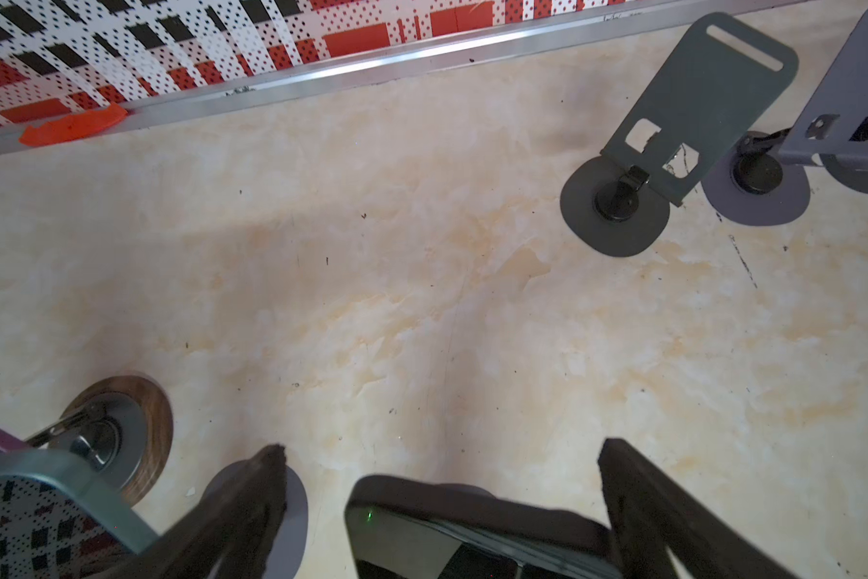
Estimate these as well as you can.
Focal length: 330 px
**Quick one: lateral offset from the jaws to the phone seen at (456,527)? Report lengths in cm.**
right by 0.4cm

